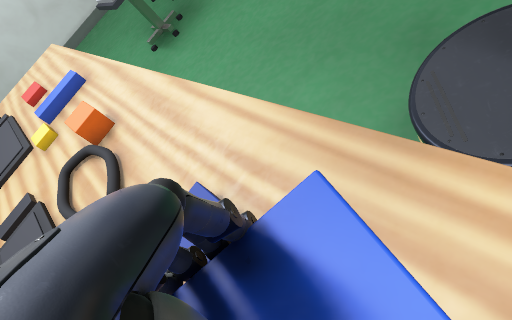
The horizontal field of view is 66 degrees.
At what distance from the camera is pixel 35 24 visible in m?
4.643

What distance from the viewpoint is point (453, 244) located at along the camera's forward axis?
1.132ft

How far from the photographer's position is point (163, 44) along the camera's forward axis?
3.199 m

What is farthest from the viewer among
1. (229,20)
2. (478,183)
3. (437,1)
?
(229,20)

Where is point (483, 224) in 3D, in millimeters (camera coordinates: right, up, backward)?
(196, -56, -340)

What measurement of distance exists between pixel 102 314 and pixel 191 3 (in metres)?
3.570

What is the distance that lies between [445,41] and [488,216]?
94.6 cm

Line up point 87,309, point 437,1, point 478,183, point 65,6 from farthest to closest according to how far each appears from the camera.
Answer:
point 65,6, point 437,1, point 478,183, point 87,309

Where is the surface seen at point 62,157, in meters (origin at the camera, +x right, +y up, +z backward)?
(-0.497, 0.006, -1.011)

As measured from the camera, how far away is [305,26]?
210.3cm

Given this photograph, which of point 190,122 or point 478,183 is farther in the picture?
point 190,122

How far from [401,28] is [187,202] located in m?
1.737

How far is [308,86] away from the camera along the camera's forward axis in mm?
1811

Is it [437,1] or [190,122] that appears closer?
[190,122]

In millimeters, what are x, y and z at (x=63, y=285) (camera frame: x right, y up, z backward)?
(-40, -26, -82)

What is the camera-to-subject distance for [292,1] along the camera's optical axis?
233.5cm

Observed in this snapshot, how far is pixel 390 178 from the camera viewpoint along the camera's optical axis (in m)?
0.417

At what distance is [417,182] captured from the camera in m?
0.397

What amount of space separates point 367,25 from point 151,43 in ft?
6.442

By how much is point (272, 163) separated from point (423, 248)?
0.234m

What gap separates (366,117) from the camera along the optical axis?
1.503 m

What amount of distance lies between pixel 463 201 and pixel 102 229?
1.135 feet
